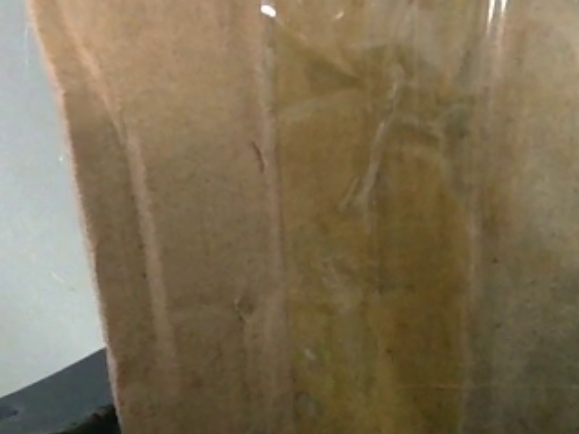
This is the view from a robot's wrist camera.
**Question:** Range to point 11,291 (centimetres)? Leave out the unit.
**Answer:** 33.9

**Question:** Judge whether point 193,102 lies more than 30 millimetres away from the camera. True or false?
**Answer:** true

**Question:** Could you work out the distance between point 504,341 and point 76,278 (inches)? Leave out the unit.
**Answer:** 10.7

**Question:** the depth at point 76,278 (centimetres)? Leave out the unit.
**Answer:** 32.3

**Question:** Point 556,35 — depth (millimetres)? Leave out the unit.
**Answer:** 63

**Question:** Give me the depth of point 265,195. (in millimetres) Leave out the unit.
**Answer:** 74

